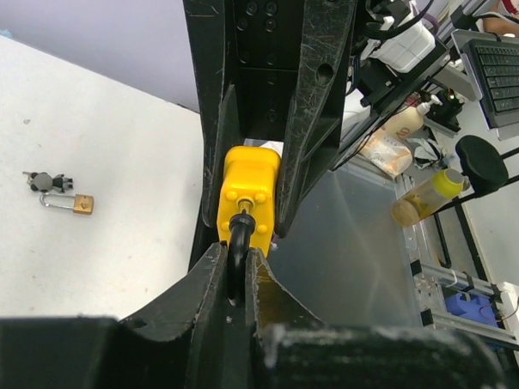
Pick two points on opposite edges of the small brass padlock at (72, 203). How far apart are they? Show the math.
Real size ≈ 7.5 cm
Opposite edges: (40, 202), (92, 205)
Apparent size = sqrt((92 - 40)^2 + (205 - 202)^2) = 52 px
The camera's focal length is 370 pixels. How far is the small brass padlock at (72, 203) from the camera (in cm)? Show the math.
Distance from the camera = focal length * real size / apparent size = 370 * 7.5 / 52 = 53.4 cm
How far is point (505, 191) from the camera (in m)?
2.361
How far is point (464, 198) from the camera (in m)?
2.055
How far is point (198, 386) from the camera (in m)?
0.064
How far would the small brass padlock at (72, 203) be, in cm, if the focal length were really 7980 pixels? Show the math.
Distance from the camera = focal length * real size / apparent size = 7980 * 7.5 / 52 = 1151.0 cm
